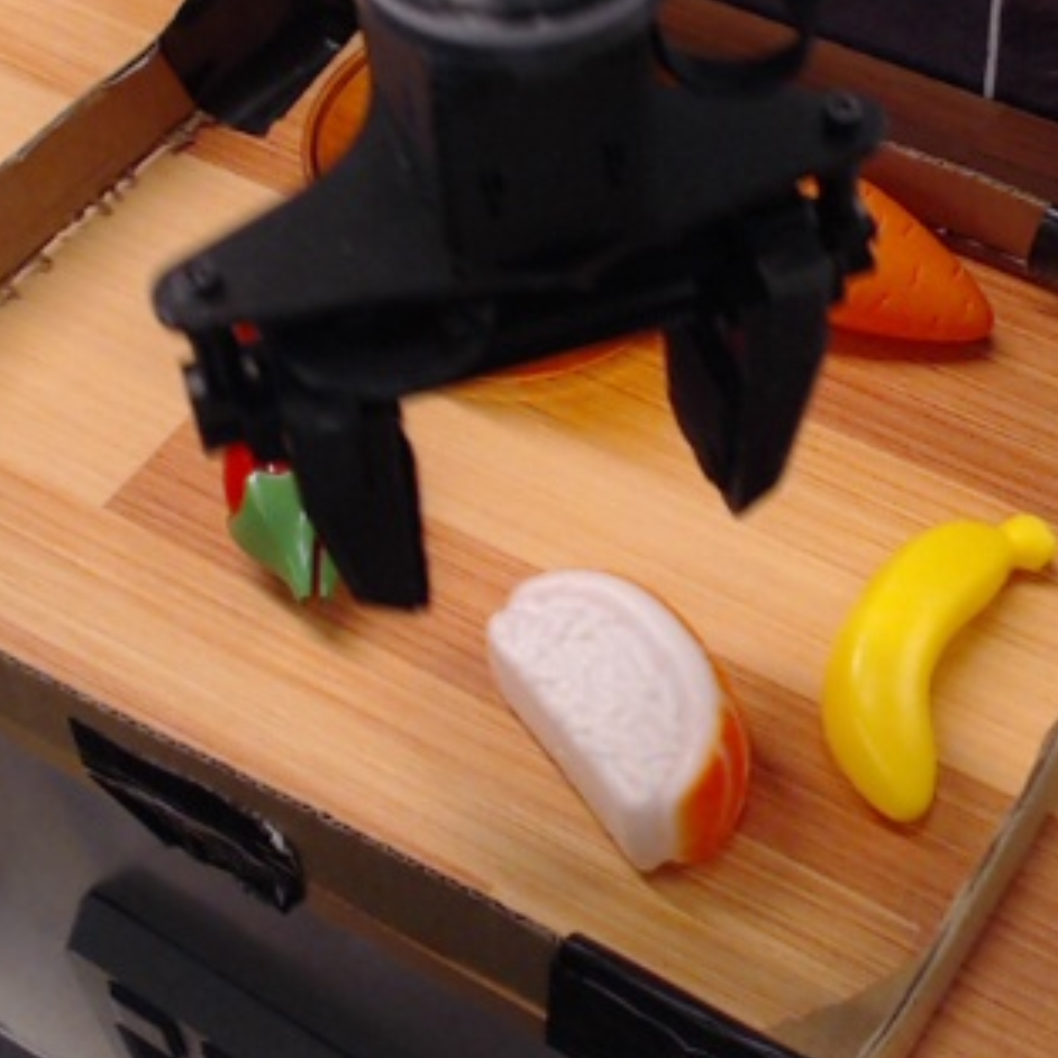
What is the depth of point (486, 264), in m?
0.268
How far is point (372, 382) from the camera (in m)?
0.279
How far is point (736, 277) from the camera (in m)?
0.294
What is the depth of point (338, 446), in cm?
27.6
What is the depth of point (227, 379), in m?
0.276
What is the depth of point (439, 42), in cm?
23.5
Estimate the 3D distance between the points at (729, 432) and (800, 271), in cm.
3.7
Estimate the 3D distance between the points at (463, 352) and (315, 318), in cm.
2.2
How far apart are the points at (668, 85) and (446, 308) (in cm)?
4.5
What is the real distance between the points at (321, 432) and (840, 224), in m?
0.081
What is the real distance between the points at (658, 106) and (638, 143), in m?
0.029
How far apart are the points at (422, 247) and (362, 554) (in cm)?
5.1
